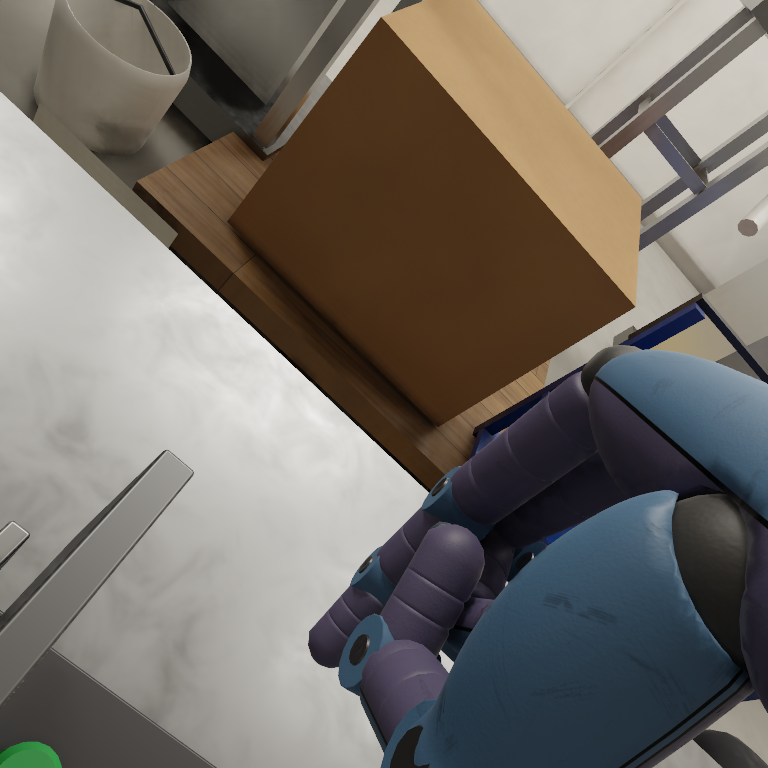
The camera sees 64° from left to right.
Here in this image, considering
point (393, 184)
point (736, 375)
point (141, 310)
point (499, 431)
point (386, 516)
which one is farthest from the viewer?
point (499, 431)

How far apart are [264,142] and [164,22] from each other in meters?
0.427

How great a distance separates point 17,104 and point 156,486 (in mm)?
1883

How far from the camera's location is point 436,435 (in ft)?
6.447

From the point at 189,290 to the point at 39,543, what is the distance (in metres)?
0.287

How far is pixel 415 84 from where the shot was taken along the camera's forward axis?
1.409m

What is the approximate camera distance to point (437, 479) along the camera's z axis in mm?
1925

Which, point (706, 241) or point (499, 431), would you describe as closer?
point (499, 431)

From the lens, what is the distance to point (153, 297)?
1.946ft

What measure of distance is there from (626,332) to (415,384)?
2.100 meters

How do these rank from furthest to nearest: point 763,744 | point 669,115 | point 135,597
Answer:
point 669,115 > point 763,744 > point 135,597

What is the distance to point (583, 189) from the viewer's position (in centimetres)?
172.5

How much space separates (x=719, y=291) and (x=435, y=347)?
2058 mm

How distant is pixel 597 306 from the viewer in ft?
5.152

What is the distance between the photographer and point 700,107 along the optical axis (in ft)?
15.990

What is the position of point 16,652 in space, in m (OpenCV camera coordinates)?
(-0.128, 0.093, 0.215)

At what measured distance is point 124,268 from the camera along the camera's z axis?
0.587 metres

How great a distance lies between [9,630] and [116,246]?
17.84 inches

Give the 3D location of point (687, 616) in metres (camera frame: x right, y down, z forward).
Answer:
(0.037, 0.028, 0.075)

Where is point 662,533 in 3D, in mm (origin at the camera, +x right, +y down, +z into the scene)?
(36, 19, 80)

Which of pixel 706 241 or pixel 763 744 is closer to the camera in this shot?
pixel 763 744

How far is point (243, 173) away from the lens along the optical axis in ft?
6.431

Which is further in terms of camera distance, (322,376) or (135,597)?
(322,376)
